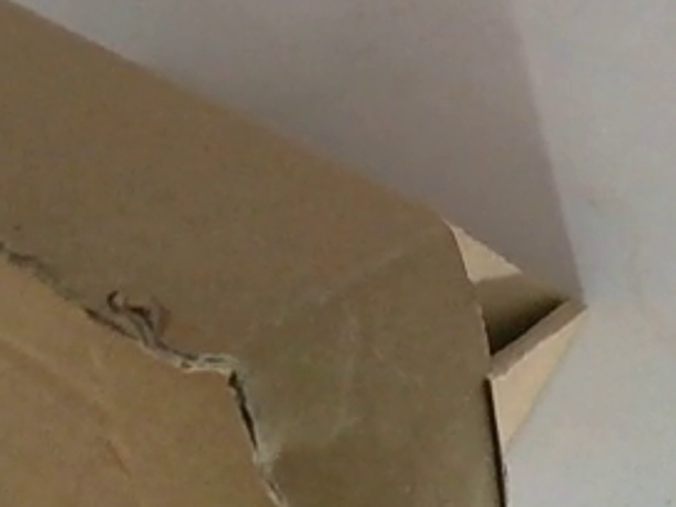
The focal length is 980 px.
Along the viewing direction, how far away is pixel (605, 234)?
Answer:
25.0 centimeters.
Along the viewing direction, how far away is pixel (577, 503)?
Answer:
25.6 centimeters.
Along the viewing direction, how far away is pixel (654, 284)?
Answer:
24.6 centimeters.
